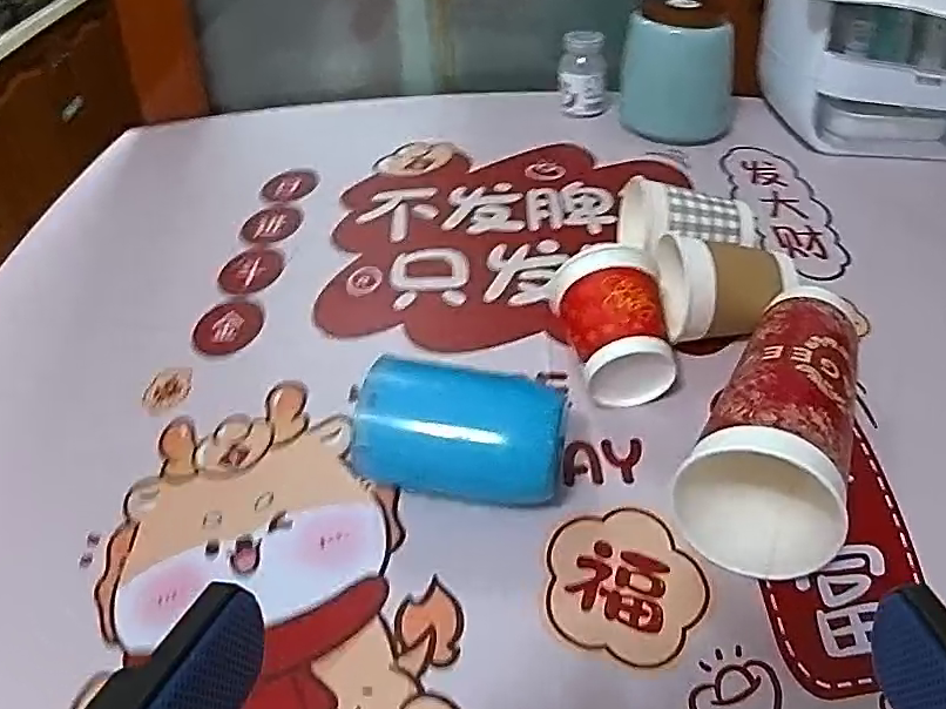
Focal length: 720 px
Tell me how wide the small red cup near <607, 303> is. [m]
0.060 m
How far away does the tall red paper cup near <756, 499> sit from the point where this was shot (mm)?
349 mm
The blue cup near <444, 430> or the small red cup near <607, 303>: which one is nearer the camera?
The blue cup
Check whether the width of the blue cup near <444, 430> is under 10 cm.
Yes
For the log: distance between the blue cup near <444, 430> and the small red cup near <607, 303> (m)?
0.128 m
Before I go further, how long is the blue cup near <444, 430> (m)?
0.108 m
